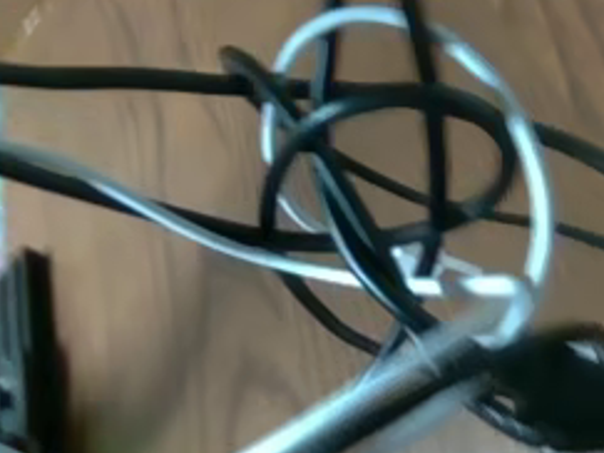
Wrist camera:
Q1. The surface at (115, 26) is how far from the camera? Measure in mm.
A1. 735 millimetres

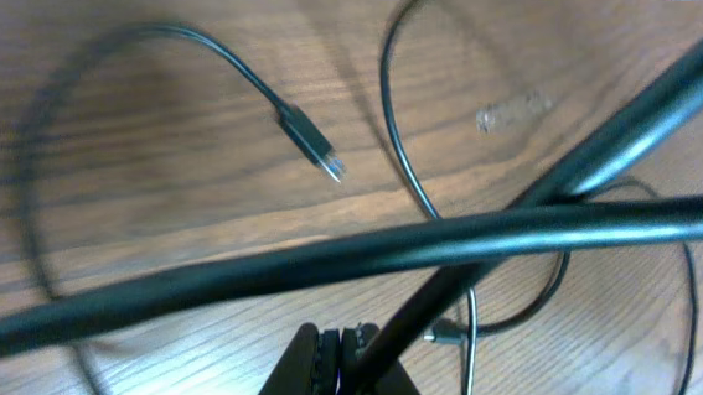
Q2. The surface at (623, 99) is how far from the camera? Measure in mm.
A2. 361 millimetres

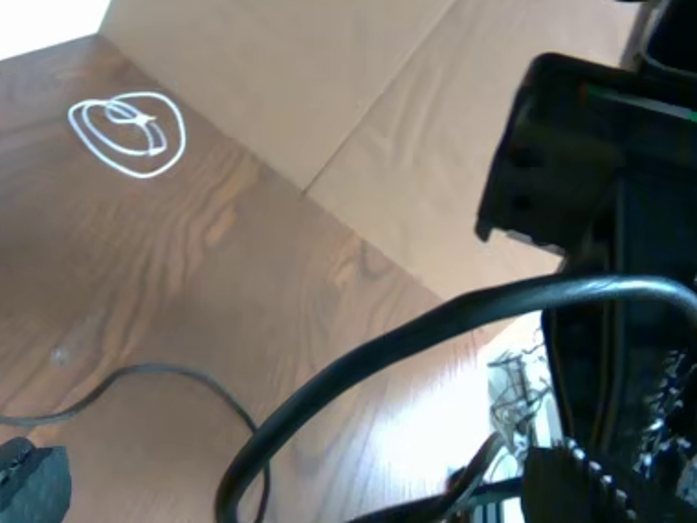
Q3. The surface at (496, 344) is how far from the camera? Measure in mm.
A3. 1034 millimetres

